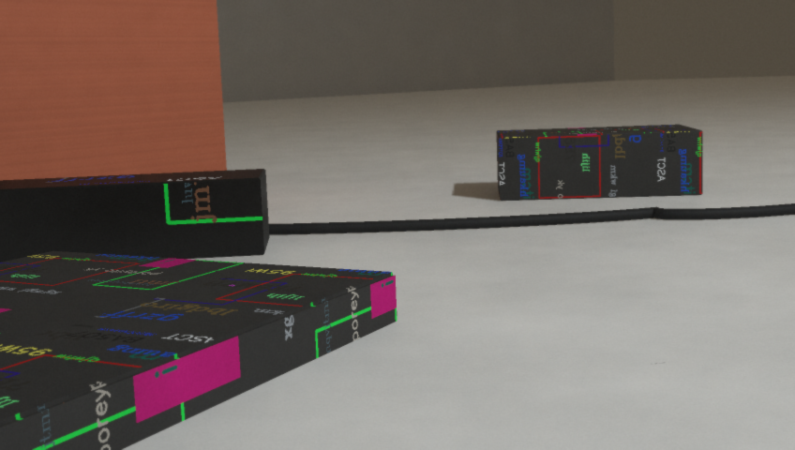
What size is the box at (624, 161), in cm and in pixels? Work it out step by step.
Actual size ~ 12.2 cm
Endpoints: (497, 165), (702, 159)
Size in pixels = sqrt((702 - 497)**2 + (165 - 159)**2) = 205 px
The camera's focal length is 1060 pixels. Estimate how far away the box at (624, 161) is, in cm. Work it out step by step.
Depth = focal length * actual size / size in pixels = 1060 * 12.2 / 205 = 63.1 cm
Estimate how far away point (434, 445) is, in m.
0.226
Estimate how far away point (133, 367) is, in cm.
23.8
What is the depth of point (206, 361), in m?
0.256
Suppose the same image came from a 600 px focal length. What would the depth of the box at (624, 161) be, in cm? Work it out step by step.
Depth = focal length * actual size / size in pixels = 600 * 12.2 / 205 = 35.7 cm
